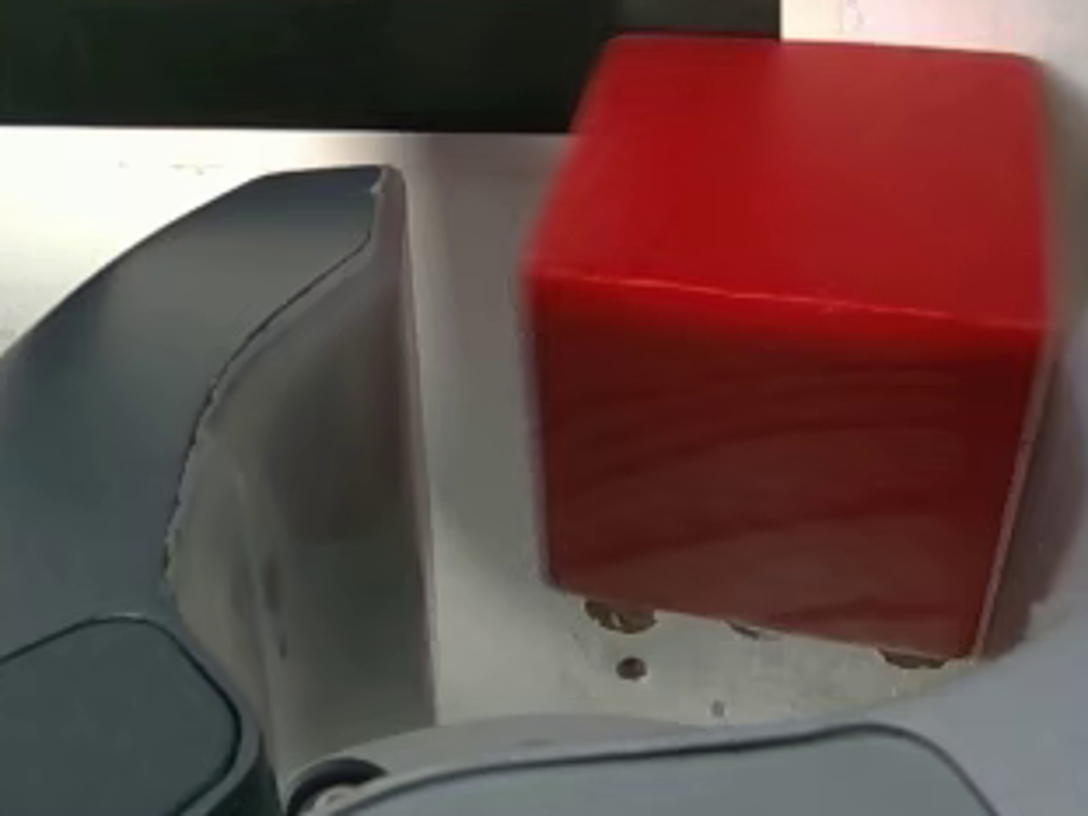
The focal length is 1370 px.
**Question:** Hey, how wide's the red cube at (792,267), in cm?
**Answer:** 3.8 cm

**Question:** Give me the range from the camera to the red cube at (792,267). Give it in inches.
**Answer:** 4.1 in

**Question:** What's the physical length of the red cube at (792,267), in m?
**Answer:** 0.054 m

